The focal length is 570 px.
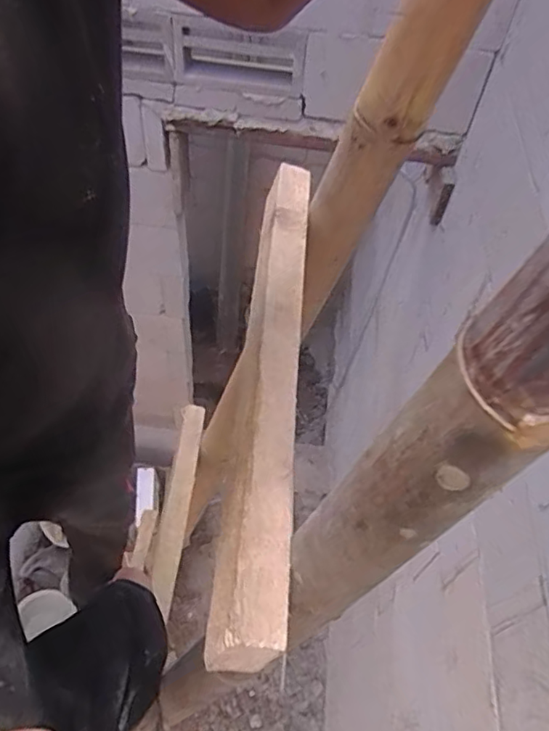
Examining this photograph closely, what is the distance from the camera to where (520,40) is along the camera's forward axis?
1100mm

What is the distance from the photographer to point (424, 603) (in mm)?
1200

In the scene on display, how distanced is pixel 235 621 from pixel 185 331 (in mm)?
1847

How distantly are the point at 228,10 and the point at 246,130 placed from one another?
1.089m

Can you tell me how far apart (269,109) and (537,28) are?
1.916 ft

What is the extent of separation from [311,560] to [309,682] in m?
2.296

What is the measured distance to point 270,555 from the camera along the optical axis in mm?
348

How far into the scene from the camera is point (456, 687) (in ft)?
3.192

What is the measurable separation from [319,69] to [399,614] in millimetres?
1273

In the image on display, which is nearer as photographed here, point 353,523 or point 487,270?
point 353,523

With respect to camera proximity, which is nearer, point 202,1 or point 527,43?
point 202,1

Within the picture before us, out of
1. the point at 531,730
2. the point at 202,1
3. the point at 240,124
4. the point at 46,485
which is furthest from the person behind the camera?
the point at 240,124

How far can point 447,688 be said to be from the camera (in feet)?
3.312

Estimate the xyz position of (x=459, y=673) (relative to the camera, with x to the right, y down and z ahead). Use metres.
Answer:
(0.316, 0.527, 0.978)

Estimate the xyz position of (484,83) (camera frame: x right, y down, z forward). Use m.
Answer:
(0.459, -0.618, 1.253)

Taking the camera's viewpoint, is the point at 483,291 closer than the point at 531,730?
No

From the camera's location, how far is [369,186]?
0.513m

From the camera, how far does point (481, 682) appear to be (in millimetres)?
882

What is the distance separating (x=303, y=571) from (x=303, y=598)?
25 mm

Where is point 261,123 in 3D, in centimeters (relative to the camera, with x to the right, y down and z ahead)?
(-3.2, -58.4, 138.0)

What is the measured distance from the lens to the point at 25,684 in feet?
1.167

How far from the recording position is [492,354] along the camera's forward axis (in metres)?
0.200

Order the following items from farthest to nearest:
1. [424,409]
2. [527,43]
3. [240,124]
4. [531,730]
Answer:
[240,124], [527,43], [531,730], [424,409]
